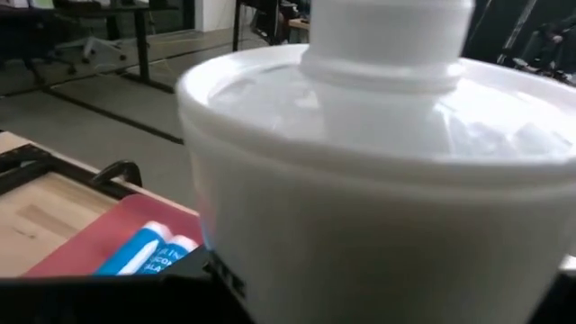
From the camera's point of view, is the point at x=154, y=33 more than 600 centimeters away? nope
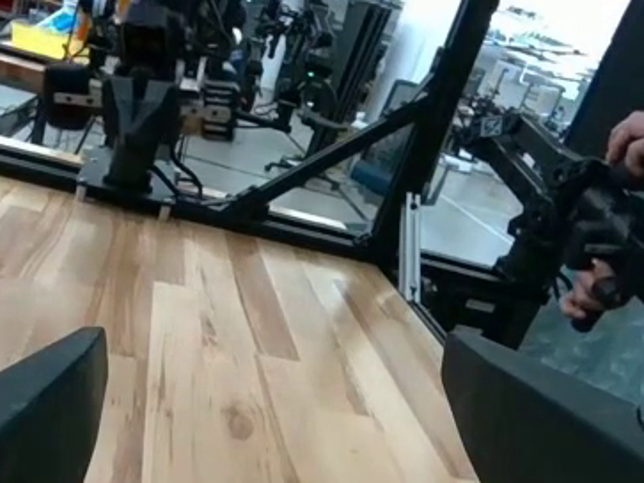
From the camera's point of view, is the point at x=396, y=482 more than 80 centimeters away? nope
